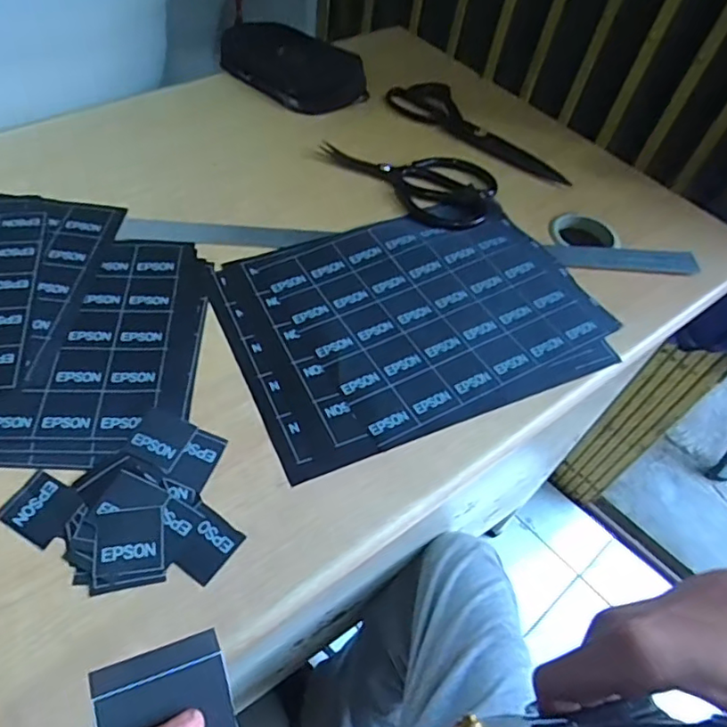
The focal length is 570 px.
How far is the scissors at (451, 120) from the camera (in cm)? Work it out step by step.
Edge pixels: (384, 95), (570, 182)
Physical span across the line of sight ≈ 24.1 cm
Apparent span = sqrt((570 - 384)^2 + (182 - 95)^2) = 205 px
Distance from the camera = focal length * physical span / apparent span = 570 * 24.1 / 205 = 67.0 cm
